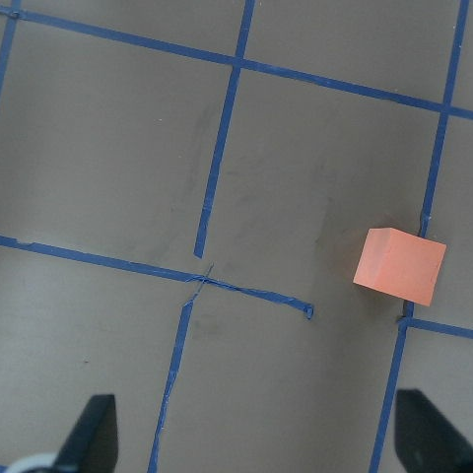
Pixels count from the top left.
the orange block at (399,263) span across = 77 millimeters
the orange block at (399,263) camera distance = 440 millimeters
